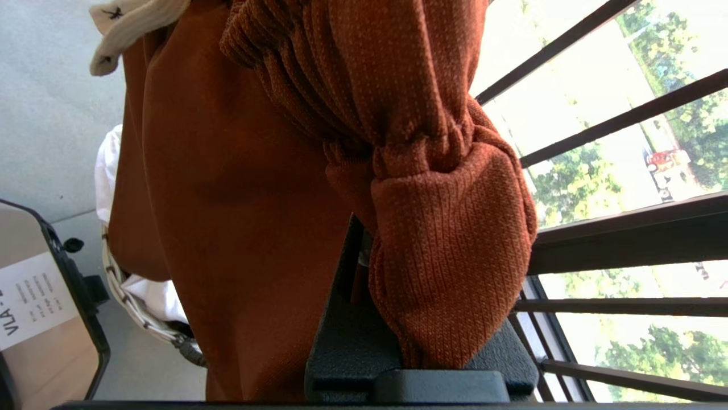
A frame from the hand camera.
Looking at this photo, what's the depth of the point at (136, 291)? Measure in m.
0.494
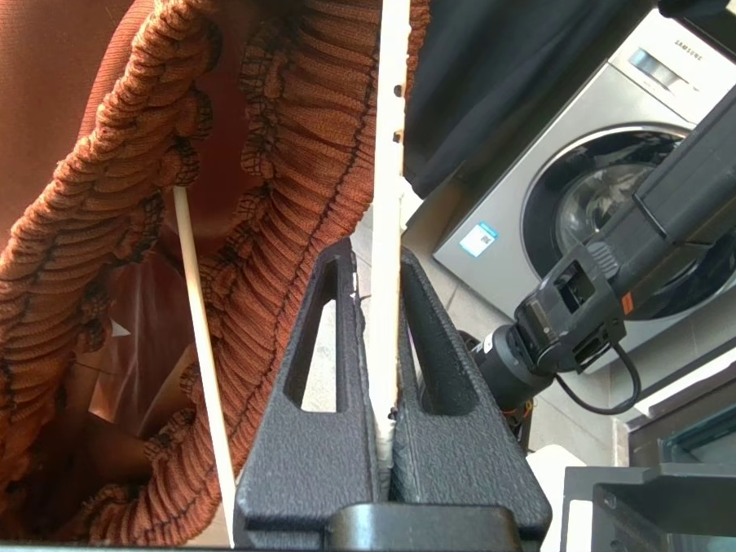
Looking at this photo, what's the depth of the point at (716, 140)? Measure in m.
0.401
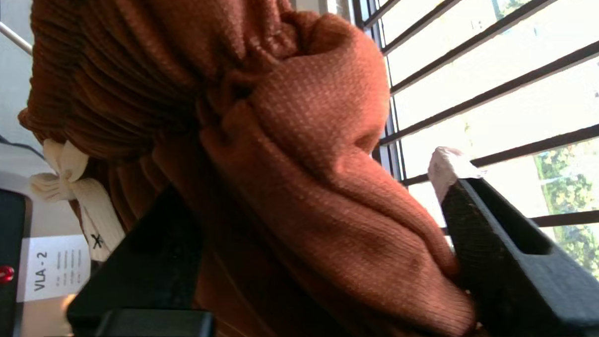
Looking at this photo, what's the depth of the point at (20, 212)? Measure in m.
0.578
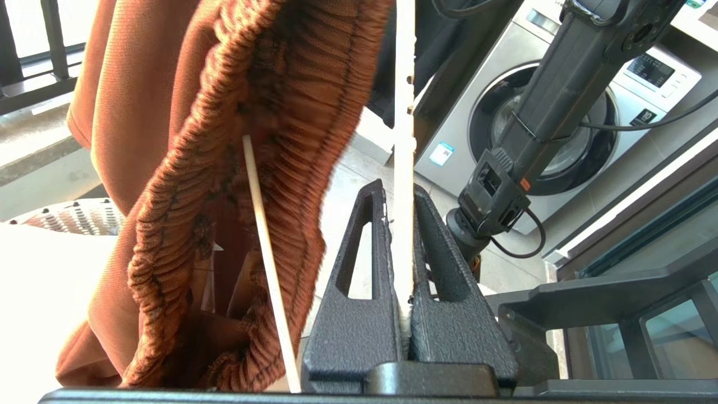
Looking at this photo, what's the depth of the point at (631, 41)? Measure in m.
0.335
